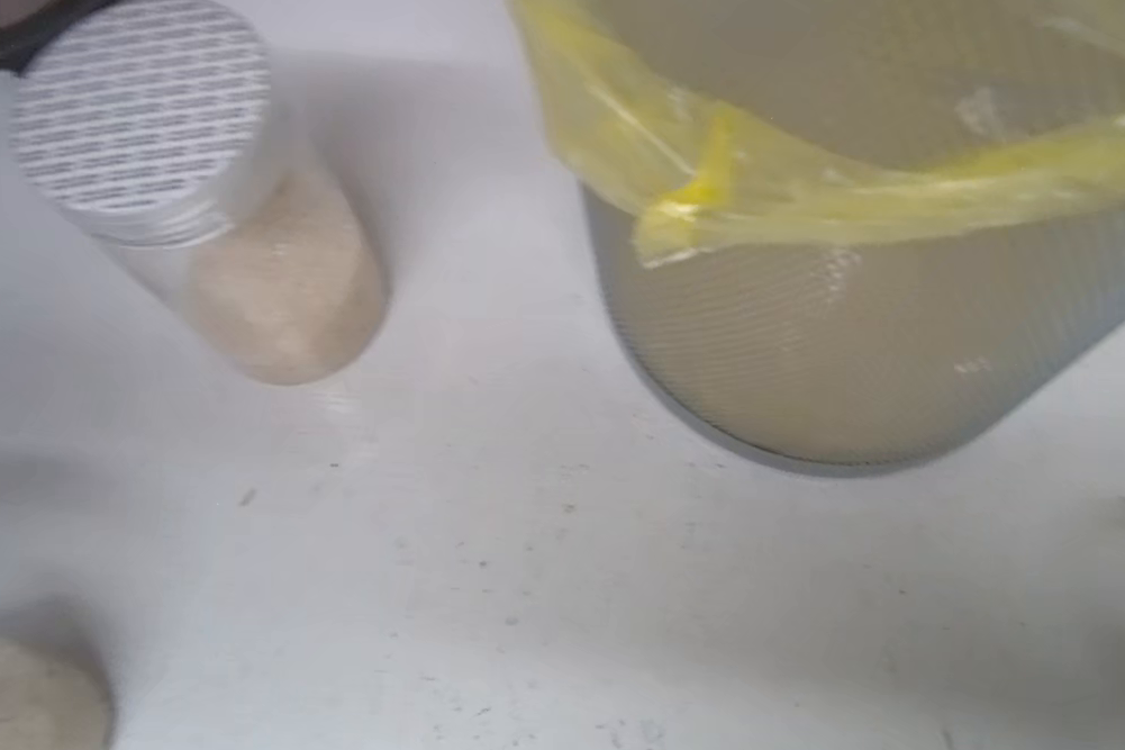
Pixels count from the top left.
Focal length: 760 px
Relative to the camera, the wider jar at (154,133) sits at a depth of 23.9 cm.
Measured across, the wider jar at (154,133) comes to 7.8 cm.
